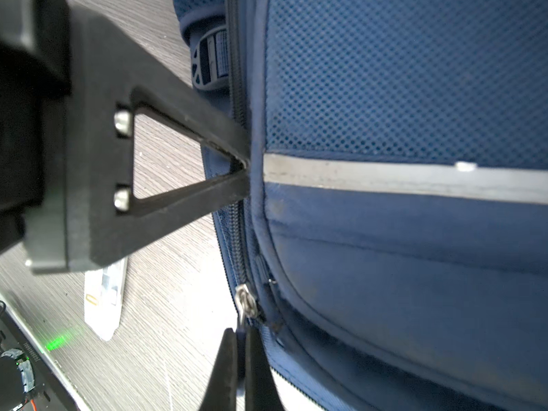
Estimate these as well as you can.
(1) How far into the scene is pixel (26, 308), counting from the camera in cm? Leave out the unit.
Solution: 27.5
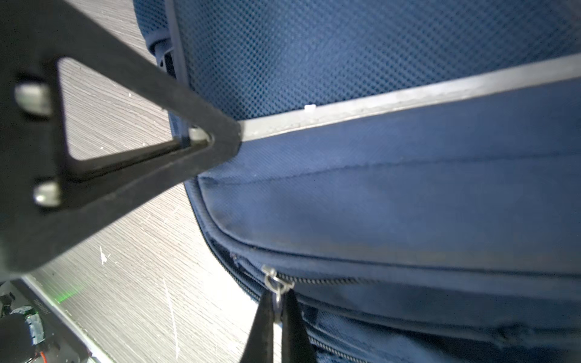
(2) How far into the scene is pixel (289, 114), counting from the camera in cm? Leave out the unit.
Solution: 8.2
